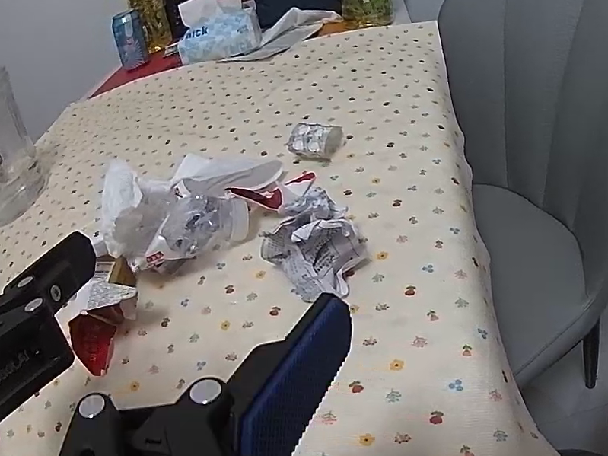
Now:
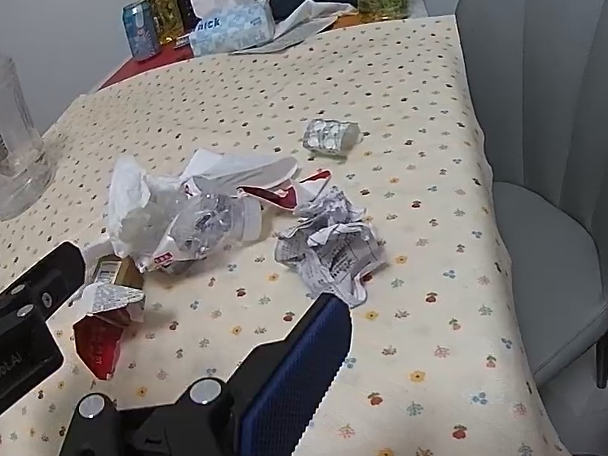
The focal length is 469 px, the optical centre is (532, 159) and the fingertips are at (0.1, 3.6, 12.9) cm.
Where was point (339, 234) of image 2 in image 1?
[321, 230]
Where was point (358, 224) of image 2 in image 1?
[340, 221]
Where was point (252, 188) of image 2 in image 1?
[239, 189]
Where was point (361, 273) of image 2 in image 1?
[344, 268]
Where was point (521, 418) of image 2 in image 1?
[496, 404]
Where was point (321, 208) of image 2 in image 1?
[304, 206]
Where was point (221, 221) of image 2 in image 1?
[210, 221]
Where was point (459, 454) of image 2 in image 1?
[436, 438]
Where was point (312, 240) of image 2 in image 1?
[295, 236]
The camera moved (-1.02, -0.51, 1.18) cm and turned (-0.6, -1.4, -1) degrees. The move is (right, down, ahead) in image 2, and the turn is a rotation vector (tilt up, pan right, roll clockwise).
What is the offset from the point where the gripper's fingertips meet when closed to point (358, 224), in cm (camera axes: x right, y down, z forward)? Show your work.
In image 1: (340, 221)
Lens distortion: noticeable, but triangulation still works here
Without the rotation = (340, 221) rotated by (0.6, 1.4, 1) degrees = (352, 212)
Parallax in y = 212 - 224 = -12 px
Pixels from centre = 212 - 159 = 53 px
Depth = (focal length * move down - pixels from centre * move ahead) / parallax = (469 * (-0.51) - 53 * 1.18) / (-12) = (-239.19 - 62.54) / (-12) = -301.73 / (-12) = 25.1 cm
Right of the camera ~ -9.9 cm
Down from the camera ~ 3.7 cm
From the fingertips = (right, down, depth) - fingertips = (-9.9, 3.7, 25.1) - (0.1, 3.6, 12.9) = (-10.0, 0.1, 12.2) cm
Between the fingers? no
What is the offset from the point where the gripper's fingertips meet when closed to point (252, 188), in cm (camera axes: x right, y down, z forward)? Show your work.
In image 1: (239, 189)
Lens distortion: too large to triangulate
Depth ~ 29.3 cm
Right of the camera ~ -20.1 cm
Down from the camera ~ 2.0 cm
From the fingertips = (right, down, depth) - fingertips = (-20.1, 2.0, 29.3) - (0.1, 3.6, 12.9) = (-20.2, -1.6, 16.4) cm
Between the fingers? no
